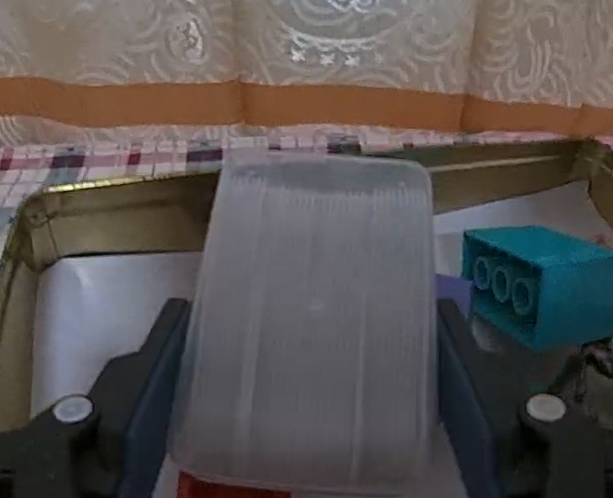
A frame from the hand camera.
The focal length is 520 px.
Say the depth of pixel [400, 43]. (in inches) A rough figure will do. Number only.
11

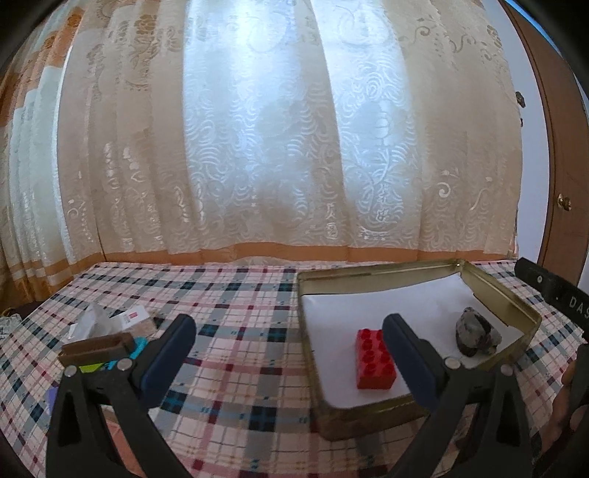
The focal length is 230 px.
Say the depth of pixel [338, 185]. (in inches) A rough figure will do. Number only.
14

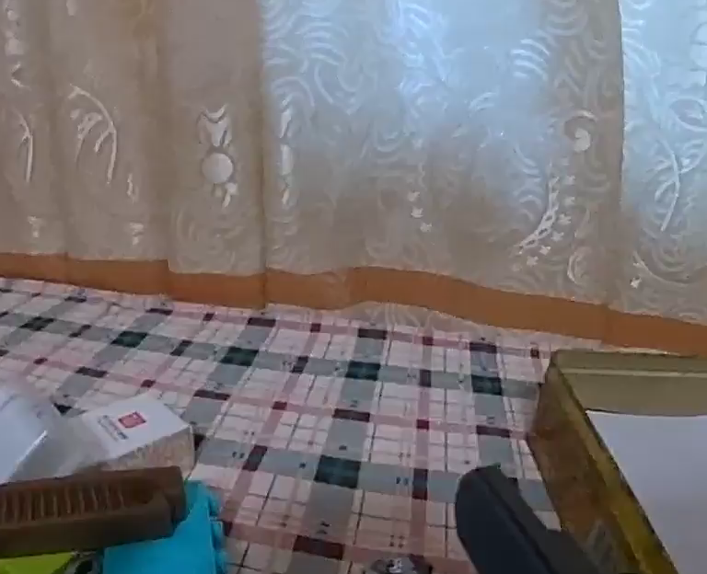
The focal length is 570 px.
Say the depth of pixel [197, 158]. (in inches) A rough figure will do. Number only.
16

